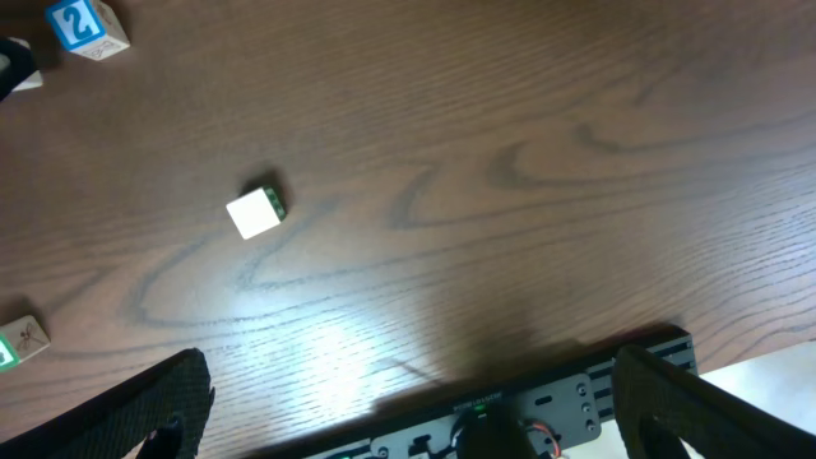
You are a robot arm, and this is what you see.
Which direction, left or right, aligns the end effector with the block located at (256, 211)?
left
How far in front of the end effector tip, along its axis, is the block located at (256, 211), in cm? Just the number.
21.3
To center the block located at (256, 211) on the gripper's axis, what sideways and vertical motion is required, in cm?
left: 11.1, then down: 4.5
